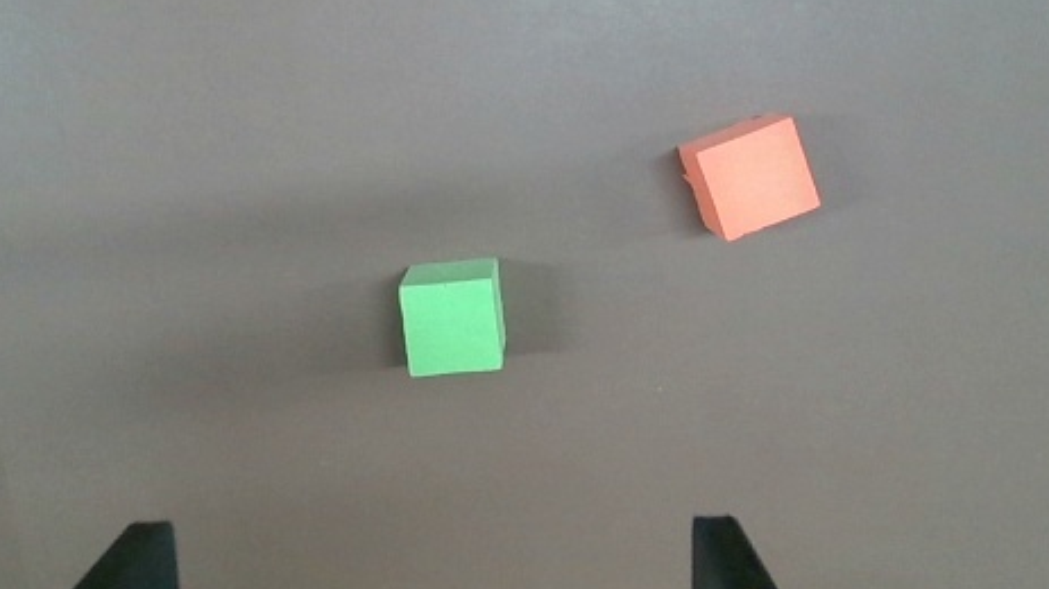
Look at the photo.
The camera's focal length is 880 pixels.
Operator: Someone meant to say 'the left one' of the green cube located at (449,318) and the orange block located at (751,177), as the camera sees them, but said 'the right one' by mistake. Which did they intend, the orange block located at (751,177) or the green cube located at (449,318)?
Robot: the green cube
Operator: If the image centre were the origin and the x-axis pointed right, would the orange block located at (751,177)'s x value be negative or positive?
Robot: positive
